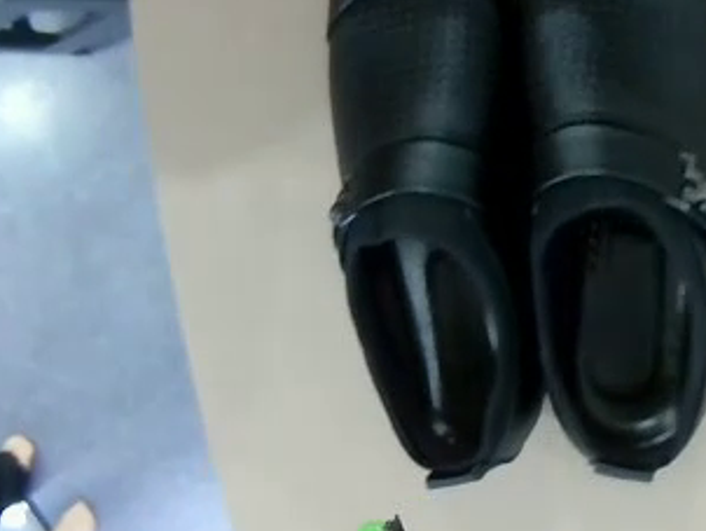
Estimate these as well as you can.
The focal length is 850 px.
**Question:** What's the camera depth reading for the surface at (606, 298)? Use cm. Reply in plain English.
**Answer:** The distance from the camera to the surface at (606, 298) is 35.1 cm.

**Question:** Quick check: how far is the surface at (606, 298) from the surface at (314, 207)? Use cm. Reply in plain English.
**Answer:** In the real scene, the surface at (606, 298) and the surface at (314, 207) are separated by 15.6 cm, point to point.

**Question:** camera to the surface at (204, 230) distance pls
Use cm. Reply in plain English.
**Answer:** The distance between the lens and the surface at (204, 230) is 45.6 cm.

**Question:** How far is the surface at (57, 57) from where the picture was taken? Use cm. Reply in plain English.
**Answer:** From the viewpoint of this photo, the surface at (57, 57) is 156.5 cm away.

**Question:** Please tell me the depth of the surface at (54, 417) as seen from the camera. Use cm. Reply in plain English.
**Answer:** The surface at (54, 417) sits 183.4 cm from the camera.

